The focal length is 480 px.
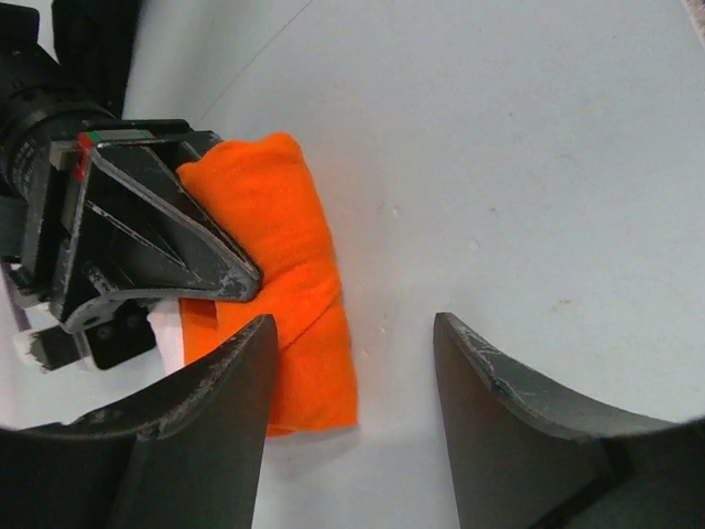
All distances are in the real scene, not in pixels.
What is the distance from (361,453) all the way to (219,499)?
9.8 centimetres

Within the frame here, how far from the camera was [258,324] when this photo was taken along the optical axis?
12.8cm

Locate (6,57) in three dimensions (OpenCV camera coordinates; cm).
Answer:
(-16.8, -10.0, 23.1)

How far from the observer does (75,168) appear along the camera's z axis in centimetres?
18.6

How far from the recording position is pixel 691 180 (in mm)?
107

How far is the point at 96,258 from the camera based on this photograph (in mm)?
205

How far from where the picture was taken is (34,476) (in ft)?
0.145

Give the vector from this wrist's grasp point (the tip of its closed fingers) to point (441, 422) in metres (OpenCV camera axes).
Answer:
(0.028, 0.032, 0.005)

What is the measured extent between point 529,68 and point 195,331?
15.8cm

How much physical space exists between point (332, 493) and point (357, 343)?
0.064 m

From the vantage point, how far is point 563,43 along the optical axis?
127 millimetres

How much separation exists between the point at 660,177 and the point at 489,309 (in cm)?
5.6

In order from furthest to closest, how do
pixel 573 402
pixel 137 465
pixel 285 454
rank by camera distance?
pixel 285 454 > pixel 573 402 > pixel 137 465

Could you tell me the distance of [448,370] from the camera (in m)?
0.126

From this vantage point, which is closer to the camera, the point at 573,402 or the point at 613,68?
the point at 573,402

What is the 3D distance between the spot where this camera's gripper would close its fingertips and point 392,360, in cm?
2.7

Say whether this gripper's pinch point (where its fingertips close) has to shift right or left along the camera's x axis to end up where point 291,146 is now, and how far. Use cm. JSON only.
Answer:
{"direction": "left", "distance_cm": 2.4}

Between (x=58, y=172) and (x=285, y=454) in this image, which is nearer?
(x=58, y=172)

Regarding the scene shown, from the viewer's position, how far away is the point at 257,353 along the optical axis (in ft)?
0.400

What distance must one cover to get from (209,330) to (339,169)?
0.085m

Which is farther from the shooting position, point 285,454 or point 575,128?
point 285,454

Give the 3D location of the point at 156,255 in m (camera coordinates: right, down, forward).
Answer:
(-0.078, -0.004, 0.190)

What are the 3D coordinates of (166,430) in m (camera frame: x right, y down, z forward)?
(-0.026, 0.023, 0.066)

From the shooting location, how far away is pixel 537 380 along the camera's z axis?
91mm

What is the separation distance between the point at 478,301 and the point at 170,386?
9.2cm

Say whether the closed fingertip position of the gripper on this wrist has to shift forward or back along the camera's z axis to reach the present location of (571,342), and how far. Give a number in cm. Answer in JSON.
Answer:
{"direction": "back", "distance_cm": 2.4}

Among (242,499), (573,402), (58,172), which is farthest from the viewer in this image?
(58,172)
